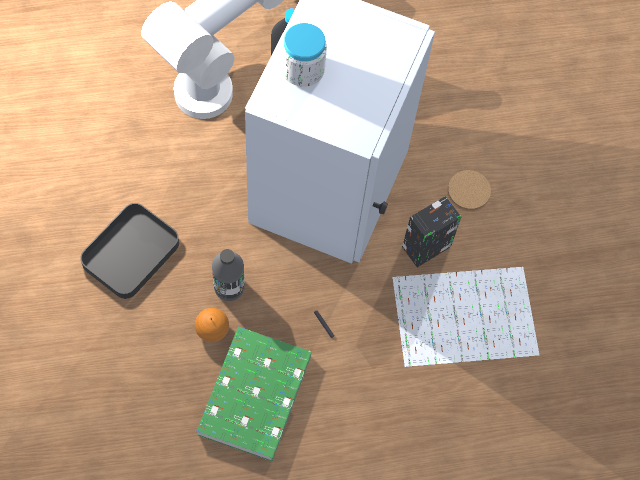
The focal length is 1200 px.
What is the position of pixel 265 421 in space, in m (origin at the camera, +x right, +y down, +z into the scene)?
(-0.113, 0.377, 2.498)

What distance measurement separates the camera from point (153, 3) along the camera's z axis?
2.95 meters

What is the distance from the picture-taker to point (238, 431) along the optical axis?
8.161 ft

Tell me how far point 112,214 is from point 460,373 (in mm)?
853

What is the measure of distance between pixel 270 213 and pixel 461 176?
473mm

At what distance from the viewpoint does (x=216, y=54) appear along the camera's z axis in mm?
2637

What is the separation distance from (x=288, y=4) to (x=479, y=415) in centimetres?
111.8

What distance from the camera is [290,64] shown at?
2230 mm

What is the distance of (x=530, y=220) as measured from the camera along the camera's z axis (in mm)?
2751

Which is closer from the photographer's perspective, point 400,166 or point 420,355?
point 420,355

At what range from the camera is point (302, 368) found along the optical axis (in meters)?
2.55

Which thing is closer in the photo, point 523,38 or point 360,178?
point 360,178

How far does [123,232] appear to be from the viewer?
2693 millimetres

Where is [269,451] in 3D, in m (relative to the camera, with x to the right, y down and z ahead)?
(-0.104, 0.435, 2.473)

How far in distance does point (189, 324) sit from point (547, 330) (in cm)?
78.4

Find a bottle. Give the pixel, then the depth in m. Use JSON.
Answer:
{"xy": [228, 275], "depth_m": 2.522}

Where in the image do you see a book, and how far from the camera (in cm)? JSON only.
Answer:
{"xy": [254, 394], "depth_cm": 252.1}

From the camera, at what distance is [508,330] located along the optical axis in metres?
2.64

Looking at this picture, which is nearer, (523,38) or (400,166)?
(400,166)
